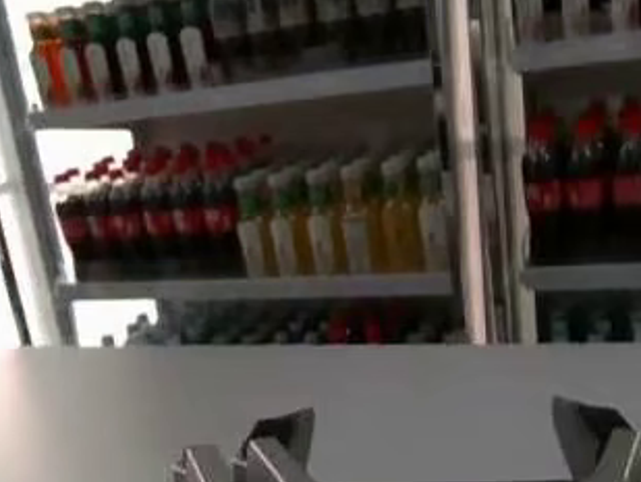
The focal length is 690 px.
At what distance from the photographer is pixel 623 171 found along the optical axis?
1.032m

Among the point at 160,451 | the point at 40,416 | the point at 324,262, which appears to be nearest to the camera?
the point at 160,451

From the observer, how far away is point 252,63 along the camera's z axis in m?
1.310

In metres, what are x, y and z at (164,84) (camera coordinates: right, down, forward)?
(-0.290, -0.297, 1.386)

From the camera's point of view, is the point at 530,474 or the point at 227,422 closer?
the point at 530,474

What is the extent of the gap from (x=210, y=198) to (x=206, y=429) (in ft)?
2.674

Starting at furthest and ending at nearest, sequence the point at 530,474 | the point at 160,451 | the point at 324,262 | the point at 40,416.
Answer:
1. the point at 324,262
2. the point at 40,416
3. the point at 160,451
4. the point at 530,474

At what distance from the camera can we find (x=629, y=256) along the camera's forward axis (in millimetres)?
1055

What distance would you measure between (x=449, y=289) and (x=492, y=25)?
43.6cm

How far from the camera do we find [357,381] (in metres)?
0.621

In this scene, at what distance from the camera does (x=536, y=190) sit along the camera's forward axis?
1.085 m

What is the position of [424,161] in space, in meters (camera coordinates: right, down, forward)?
(0.181, -0.137, 1.181)

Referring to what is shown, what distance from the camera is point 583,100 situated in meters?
1.321

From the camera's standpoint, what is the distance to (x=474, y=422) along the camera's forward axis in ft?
1.667

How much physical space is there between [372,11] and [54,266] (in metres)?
1.606

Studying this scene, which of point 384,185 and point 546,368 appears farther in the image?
point 384,185

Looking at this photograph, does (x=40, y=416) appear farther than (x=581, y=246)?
No

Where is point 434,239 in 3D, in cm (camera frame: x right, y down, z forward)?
(19.9, -0.2, 117.8)

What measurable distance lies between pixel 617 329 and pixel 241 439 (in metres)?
0.850

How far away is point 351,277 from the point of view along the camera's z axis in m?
1.242

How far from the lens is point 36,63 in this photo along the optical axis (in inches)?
59.09

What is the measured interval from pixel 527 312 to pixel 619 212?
23.0 cm

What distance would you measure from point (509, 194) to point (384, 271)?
27.2 centimetres
